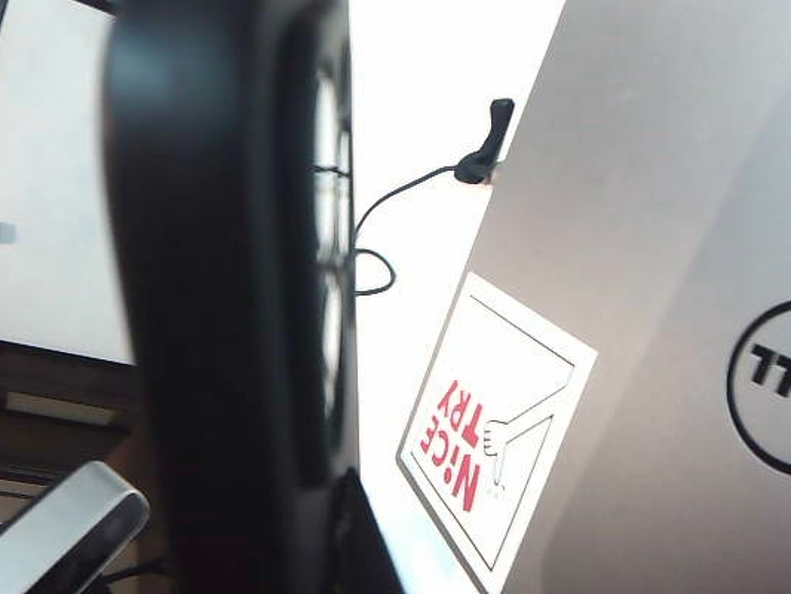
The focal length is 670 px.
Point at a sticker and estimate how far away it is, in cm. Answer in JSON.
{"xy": [505, 379], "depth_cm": 25.3}
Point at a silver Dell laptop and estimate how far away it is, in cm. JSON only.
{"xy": [624, 429], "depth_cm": 19.5}
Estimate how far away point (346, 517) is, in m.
0.085
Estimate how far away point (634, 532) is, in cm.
18.3
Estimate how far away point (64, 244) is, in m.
2.361
